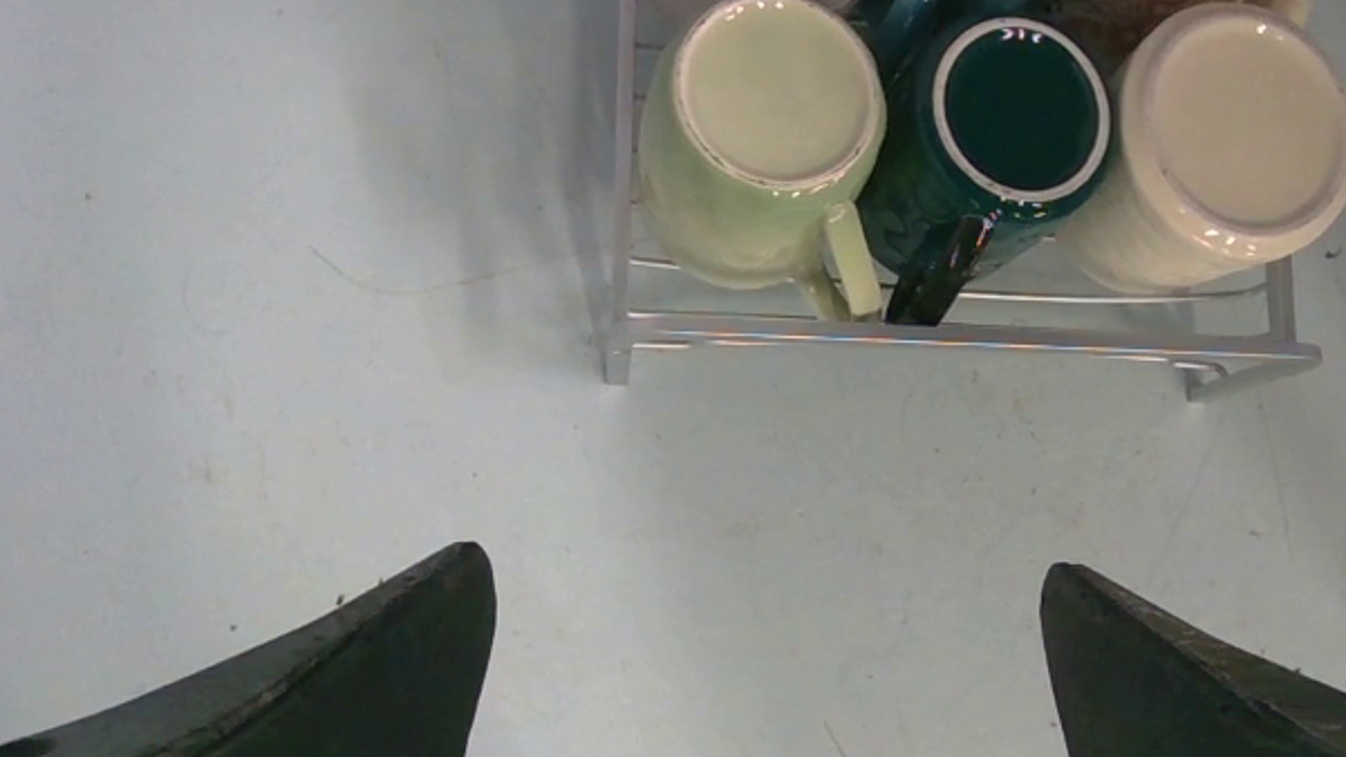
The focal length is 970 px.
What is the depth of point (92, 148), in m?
0.411
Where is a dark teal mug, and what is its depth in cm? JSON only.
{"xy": [993, 153], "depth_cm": 34.4}
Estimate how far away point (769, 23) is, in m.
0.329
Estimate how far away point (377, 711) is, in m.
0.107
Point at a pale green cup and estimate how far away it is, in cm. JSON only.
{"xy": [762, 117], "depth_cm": 32.6}
